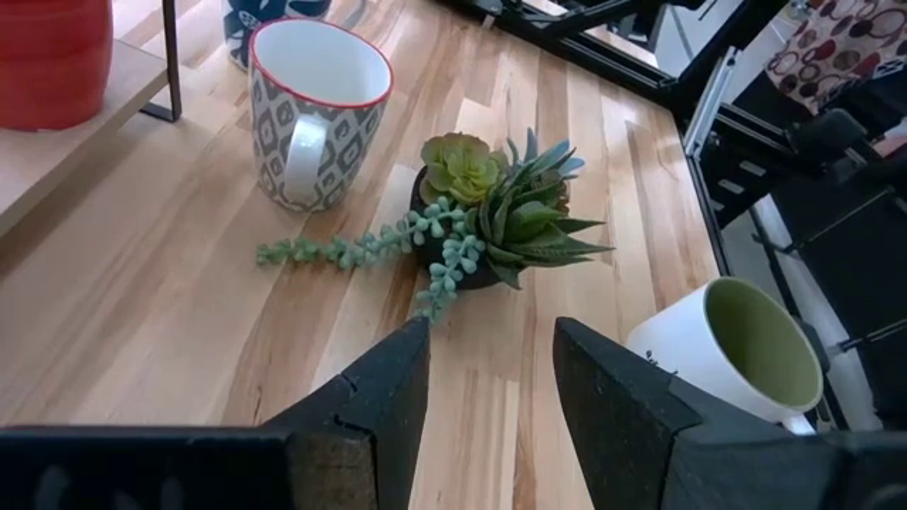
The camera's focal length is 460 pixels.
* **jaw tip to the grey-patterned white mug distance:** 19.2 centimetres.
